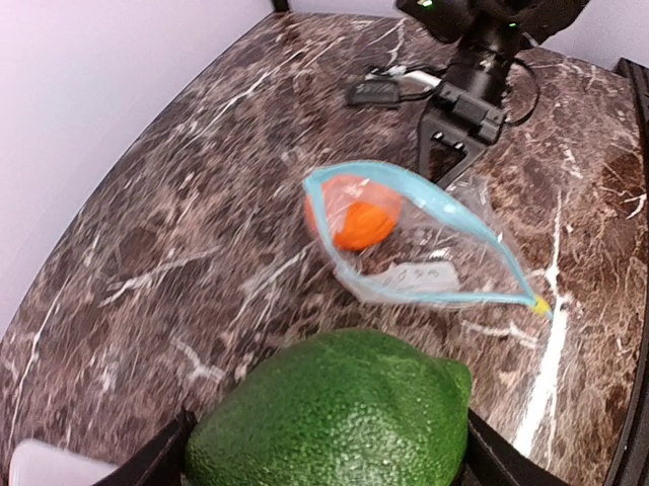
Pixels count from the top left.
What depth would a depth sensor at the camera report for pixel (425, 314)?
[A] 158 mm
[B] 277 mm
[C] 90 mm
B
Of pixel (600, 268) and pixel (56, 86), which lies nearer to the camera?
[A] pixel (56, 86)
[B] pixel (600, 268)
B
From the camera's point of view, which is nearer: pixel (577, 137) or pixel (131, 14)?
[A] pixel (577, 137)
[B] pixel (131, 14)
A
